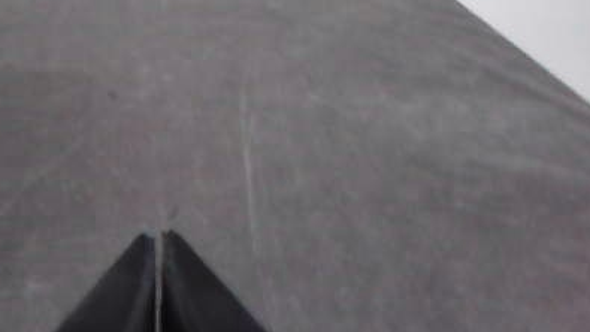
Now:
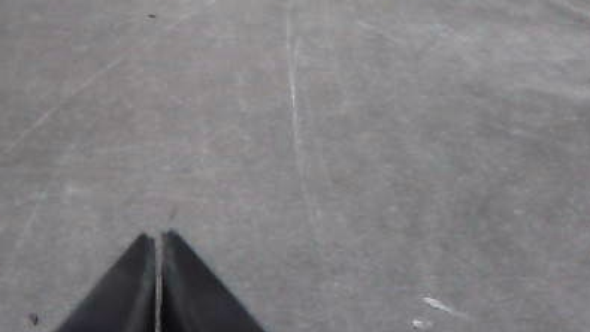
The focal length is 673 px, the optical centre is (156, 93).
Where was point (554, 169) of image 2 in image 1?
[495, 242]
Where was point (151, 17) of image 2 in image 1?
[111, 96]
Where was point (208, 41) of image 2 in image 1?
[166, 120]
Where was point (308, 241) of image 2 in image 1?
hidden
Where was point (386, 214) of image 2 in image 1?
[337, 296]
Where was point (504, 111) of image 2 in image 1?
[447, 183]
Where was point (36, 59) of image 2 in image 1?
out of view
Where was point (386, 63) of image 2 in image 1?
[335, 137]
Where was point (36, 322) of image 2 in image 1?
out of view
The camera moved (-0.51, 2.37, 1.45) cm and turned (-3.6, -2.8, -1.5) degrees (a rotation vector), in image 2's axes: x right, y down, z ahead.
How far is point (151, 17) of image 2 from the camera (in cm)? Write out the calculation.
Match in image 1: (111, 96)
Lens distortion: small
Without the rotation = (111, 96) rotated by (3.6, 2.8, 1.5) degrees = (144, 53)
Shift in y = 53 - 17 = 36 px
Pixels from centre = 53 - 93 = -40 px
Depth = (focal length × move down - pixels from centre × move ahead) / shift = (673 × 2.37 - (-40) × 1.45) / 36 = (1595.01 - (-58)) / 36 = 1653.01 / 36 = 45.9 cm
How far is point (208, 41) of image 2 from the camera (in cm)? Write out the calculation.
Match in image 1: (166, 120)
Lens distortion: small
Without the rotation = (166, 120) rotated by (3.6, 2.8, 1.5) degrees = (199, 78)
Shift in y = 78 - 41 = 37 px
Pixels from centre = 78 - 93 = -15 px
Depth = (focal length × move down - pixels from centre × move ahead) / shift = (673 × 2.37 - (-15) × 1.45) / 37 = (1595.01 - (-21.75)) / 37 = 1616.76 / 37 = 43.7 cm
